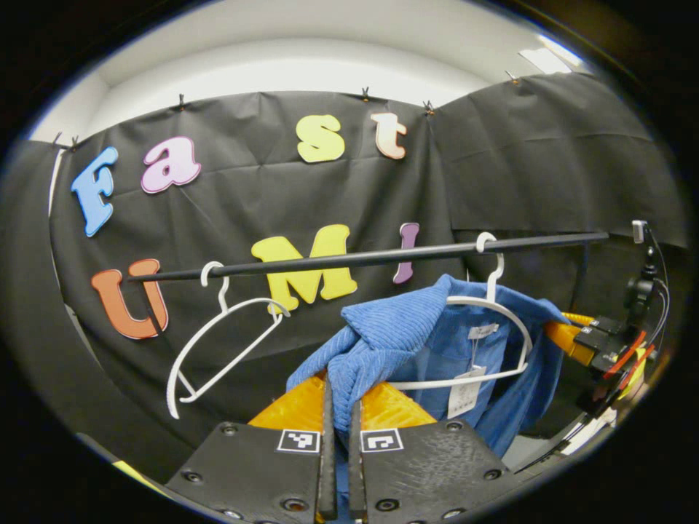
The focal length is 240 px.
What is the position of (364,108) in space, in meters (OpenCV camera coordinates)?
(0.067, -0.696, 0.740)

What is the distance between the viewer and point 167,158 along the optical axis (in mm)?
480

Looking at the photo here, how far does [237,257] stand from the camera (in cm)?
62.4

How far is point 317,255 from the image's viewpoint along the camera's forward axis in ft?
2.408

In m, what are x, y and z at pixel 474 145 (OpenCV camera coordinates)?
(0.501, -0.529, 0.721)

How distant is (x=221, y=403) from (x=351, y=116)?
132.8 centimetres

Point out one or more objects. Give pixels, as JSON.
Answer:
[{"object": "blue ribbed garment", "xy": [401, 331]}, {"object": "empty white hanger", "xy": [220, 342]}]

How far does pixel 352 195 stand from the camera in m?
0.770

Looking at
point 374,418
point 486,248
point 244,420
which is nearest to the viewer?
point 374,418

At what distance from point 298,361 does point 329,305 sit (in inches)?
10.21

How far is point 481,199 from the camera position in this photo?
794 mm

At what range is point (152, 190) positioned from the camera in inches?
18.81

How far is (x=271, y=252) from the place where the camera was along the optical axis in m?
0.666

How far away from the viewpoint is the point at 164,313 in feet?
1.730

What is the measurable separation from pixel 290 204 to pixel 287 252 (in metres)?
0.169

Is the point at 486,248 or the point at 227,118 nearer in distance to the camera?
the point at 486,248

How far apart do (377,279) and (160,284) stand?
736 millimetres

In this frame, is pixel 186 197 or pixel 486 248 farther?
pixel 186 197
